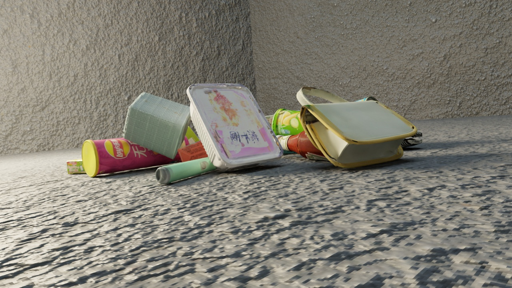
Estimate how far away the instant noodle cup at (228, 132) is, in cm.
65.3
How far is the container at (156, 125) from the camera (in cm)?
73.9
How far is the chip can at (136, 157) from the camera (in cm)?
76.8
